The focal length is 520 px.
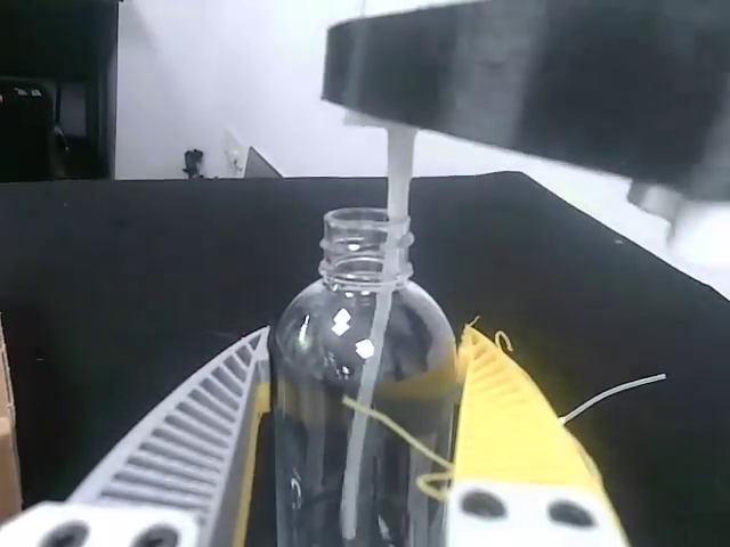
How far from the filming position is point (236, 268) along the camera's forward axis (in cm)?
43.3

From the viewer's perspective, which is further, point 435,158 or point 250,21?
point 250,21

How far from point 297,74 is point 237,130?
10.87 inches

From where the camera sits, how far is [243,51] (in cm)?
123.9

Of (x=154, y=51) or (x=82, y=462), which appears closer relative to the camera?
(x=82, y=462)

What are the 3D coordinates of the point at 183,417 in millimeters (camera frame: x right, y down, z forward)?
(-32, 29, 99)

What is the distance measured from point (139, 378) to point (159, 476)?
0.782ft

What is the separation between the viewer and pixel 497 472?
0.08 meters

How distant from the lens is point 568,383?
1.339ft

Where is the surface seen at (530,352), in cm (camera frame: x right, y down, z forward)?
(14.9, 7.2, 43.3)

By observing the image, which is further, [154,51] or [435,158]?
[154,51]

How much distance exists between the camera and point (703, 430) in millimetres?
397

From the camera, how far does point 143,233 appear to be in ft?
1.46

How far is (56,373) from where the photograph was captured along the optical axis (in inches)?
11.46

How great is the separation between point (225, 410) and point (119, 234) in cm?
37.5

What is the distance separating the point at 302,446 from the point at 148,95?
1.54 m

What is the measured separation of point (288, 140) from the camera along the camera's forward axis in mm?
1204

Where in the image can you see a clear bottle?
[358, 399]
